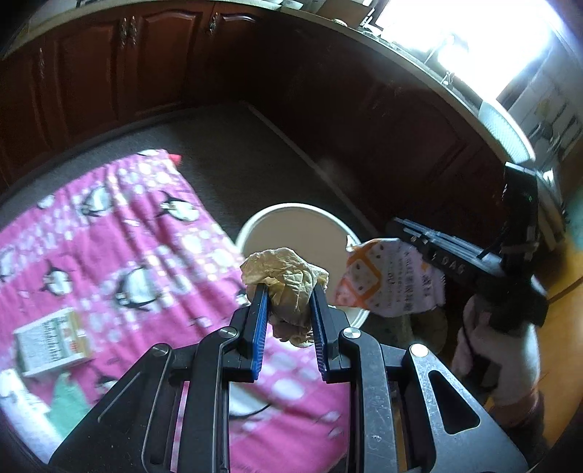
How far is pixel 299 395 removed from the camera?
16.6 cm

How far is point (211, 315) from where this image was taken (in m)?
0.201

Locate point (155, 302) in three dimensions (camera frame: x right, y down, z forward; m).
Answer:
(-0.133, 0.063, 0.190)

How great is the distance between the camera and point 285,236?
20.08 inches

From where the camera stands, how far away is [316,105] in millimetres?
1014

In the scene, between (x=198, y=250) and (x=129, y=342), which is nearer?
(x=129, y=342)

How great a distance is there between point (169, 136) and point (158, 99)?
0.233 m

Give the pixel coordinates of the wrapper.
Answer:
(390,281)

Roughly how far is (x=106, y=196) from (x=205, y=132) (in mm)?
1093

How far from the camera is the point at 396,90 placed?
2.294ft

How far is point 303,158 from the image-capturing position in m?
1.270

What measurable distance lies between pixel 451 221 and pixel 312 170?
31.76 inches

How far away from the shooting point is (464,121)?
0.558 meters

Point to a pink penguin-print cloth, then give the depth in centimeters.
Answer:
(109, 236), 20.0 centimeters

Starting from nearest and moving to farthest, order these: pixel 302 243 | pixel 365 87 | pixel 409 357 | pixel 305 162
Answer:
1. pixel 409 357
2. pixel 302 243
3. pixel 365 87
4. pixel 305 162

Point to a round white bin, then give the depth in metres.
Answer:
(291, 225), 0.478 metres

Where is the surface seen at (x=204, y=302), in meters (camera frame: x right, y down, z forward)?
(-0.083, 0.063, 0.207)

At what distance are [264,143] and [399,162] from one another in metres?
0.766

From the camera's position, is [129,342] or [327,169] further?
[327,169]

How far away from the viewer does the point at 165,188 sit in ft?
0.842

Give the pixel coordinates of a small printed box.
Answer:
(51, 342)
